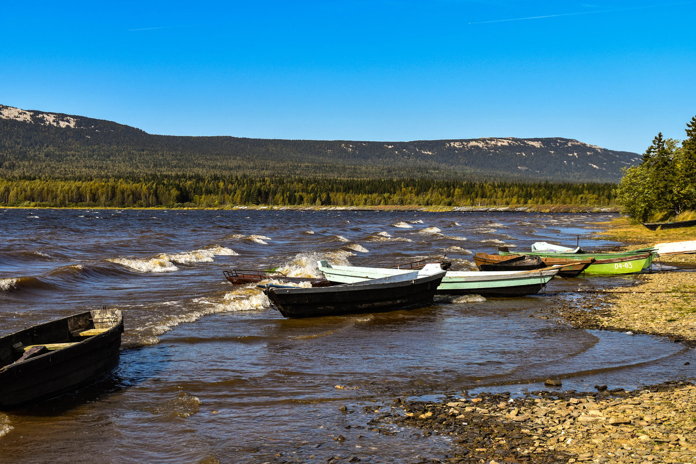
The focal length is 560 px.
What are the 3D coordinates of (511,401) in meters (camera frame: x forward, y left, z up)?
(10.27, -2.98, -3.09)

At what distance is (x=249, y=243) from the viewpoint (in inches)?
2147

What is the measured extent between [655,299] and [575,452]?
625 inches

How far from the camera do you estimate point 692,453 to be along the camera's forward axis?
764 cm

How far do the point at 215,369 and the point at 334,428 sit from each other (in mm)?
4809

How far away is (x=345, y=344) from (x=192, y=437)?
6.95m

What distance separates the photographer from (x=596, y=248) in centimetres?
4434

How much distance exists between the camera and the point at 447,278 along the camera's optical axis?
2395 centimetres

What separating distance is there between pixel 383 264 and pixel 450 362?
2208 centimetres

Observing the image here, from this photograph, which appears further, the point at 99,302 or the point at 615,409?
the point at 99,302

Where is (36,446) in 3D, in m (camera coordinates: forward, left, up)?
(9.02, 4.99, -3.44)

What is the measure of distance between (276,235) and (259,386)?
57.3 m

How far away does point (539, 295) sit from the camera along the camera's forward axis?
24422 mm

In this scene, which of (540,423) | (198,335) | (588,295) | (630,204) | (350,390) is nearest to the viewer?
(540,423)

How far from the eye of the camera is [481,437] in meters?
8.66

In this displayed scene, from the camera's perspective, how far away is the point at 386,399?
10758 mm

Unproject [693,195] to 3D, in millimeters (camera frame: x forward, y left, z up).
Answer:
(59781, -36714, 3874)

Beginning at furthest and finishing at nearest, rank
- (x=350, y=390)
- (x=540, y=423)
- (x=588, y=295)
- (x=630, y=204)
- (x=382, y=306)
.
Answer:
1. (x=630, y=204)
2. (x=588, y=295)
3. (x=382, y=306)
4. (x=350, y=390)
5. (x=540, y=423)

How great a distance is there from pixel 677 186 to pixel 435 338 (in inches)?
2246

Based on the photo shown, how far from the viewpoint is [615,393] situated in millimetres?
10570

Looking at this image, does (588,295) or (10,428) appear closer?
(10,428)

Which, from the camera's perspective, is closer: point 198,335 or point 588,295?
point 198,335

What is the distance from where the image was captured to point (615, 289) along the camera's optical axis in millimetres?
25625
